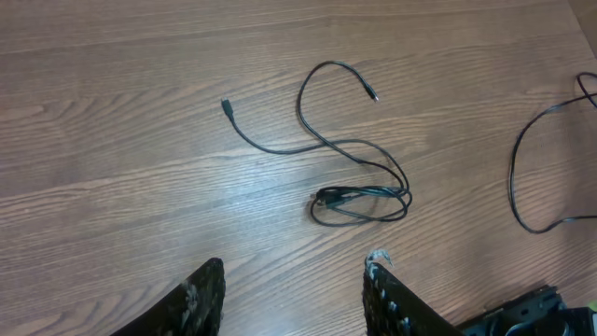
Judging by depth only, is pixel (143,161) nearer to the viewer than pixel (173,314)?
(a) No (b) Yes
a
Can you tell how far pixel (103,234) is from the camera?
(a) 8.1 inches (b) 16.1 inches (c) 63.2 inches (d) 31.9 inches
b
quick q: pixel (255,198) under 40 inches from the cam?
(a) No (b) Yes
b
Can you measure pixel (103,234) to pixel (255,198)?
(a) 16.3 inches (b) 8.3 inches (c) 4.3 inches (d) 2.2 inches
b
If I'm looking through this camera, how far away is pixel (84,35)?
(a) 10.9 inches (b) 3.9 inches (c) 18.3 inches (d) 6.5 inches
c
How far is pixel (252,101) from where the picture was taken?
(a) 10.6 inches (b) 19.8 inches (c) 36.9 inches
b
